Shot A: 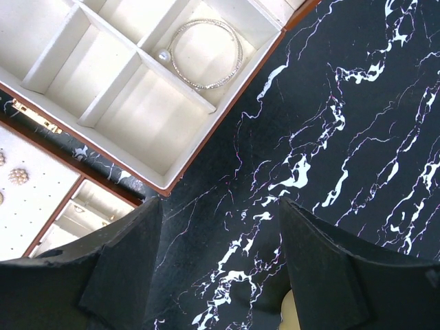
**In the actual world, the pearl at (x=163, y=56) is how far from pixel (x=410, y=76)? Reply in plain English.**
The segment joining the pearl at (x=163, y=56) and pixel (x=410, y=76) has a length of 11.6 inches.

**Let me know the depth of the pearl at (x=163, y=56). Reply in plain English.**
From where the picture was taken, the pearl at (x=163, y=56) is about 9.7 inches away.

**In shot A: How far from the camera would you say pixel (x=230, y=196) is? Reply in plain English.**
By my estimate, pixel (x=230, y=196) is 11.8 inches from the camera.

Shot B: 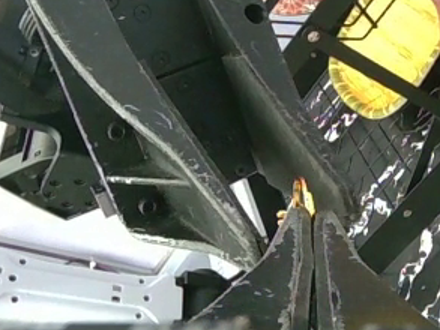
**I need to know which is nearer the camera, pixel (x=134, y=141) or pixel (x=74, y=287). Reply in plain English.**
The nearer to the camera, of pixel (x=134, y=141) and pixel (x=74, y=287), is pixel (x=134, y=141).

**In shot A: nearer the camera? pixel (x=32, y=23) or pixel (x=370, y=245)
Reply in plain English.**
From the camera's viewpoint, the closer of pixel (x=32, y=23) and pixel (x=370, y=245) is pixel (x=370, y=245).

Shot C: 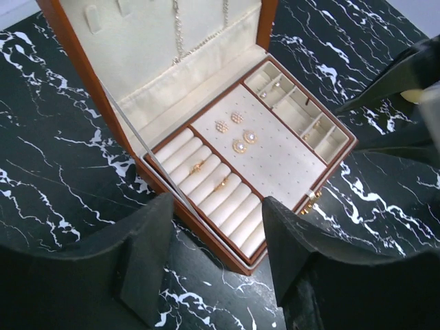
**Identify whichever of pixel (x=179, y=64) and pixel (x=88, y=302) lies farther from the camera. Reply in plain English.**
Of pixel (x=179, y=64) and pixel (x=88, y=302), the one with the larger depth is pixel (x=179, y=64).

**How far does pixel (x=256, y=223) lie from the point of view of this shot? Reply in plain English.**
From where the picture was taken, pixel (x=256, y=223) is about 11.3 inches away.

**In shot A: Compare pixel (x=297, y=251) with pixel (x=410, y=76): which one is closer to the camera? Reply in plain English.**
Weighing pixel (x=297, y=251) against pixel (x=410, y=76) for camera distance, the nearer is pixel (x=297, y=251).

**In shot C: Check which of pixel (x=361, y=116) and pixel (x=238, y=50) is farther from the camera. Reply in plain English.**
For pixel (x=361, y=116) versus pixel (x=238, y=50), the deeper object is pixel (x=361, y=116).

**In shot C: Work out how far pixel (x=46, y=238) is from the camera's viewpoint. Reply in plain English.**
Relative to the camera, pixel (x=46, y=238) sits at a depth of 11.4 inches.

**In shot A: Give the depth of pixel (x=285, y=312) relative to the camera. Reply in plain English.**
The depth of pixel (x=285, y=312) is 12.5 inches.

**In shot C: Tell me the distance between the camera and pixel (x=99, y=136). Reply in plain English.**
In camera coordinates, pixel (x=99, y=136) has a depth of 13.2 inches.

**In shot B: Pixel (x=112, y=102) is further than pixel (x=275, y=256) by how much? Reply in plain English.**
Seen from the camera, pixel (x=112, y=102) lies further off than pixel (x=275, y=256) by about 3.1 inches.

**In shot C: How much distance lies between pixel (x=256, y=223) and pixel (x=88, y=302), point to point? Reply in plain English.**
From pixel (x=256, y=223) to pixel (x=88, y=302) it is 9.4 inches.

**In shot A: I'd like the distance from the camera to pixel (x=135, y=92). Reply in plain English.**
The z-distance from the camera to pixel (x=135, y=92) is 10.1 inches.

